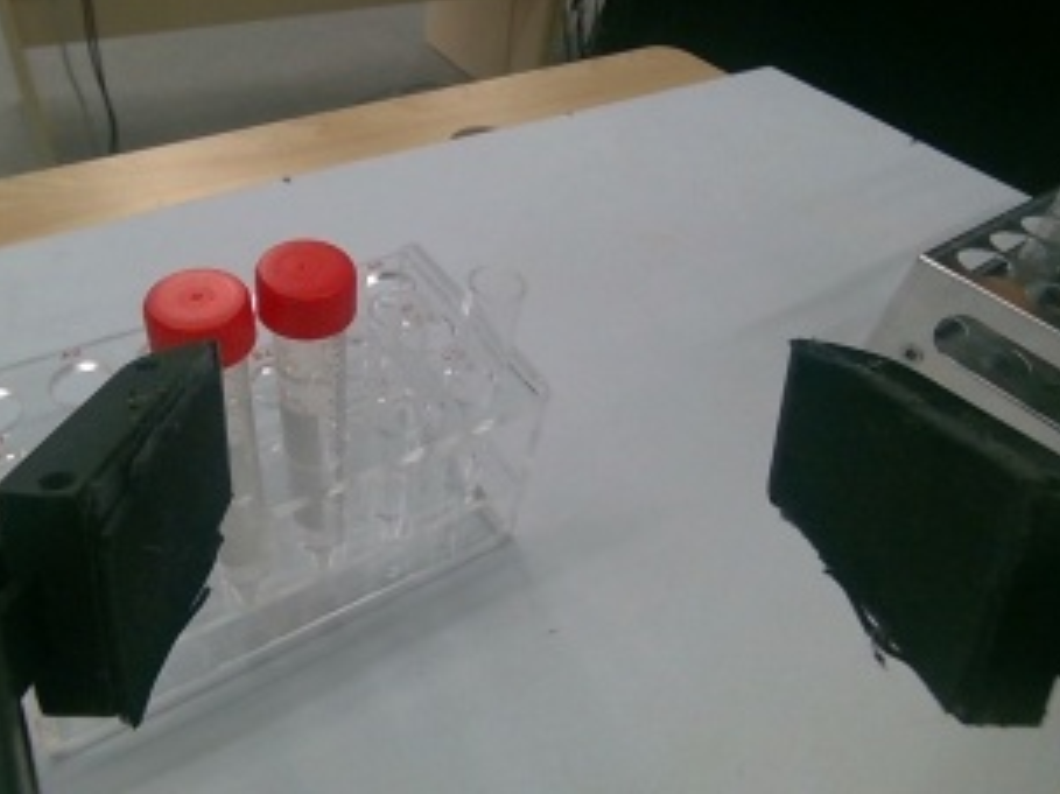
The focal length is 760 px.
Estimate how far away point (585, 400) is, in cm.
31.3
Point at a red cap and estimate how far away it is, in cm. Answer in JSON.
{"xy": [306, 271], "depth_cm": 15.6}
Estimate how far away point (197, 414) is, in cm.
8.6
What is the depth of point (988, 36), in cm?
86.9
